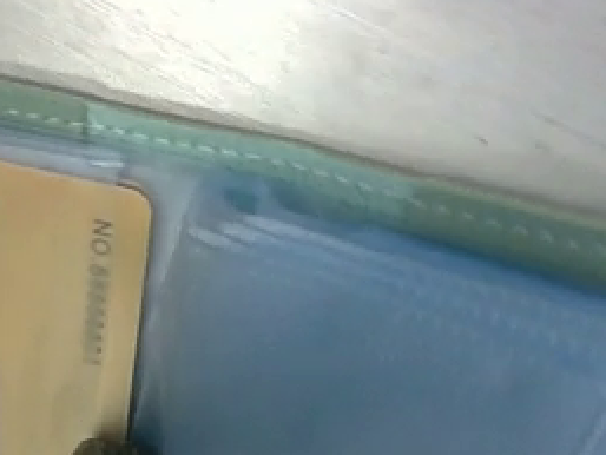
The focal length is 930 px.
[request] Camera distance of the spot at pixel column 208, row 60? (in centimeters) Round it.
[reply] 12 centimetres
[request] Which is closer: the spot at pixel column 64, row 274, the spot at pixel column 562, row 27?
[reply] the spot at pixel column 562, row 27
[request] Give the depth of the spot at pixel column 416, row 439 relative to the camera. (in centimeters) Round it.
[reply] 13 centimetres
[request] I want to know how far the spot at pixel column 336, row 390 is from the camera. (in centimeters) Round it.
[reply] 13 centimetres
[request] What's the distance to the spot at pixel column 437, row 177 from the camera position? (in centimeters) Round it.
[reply] 12 centimetres
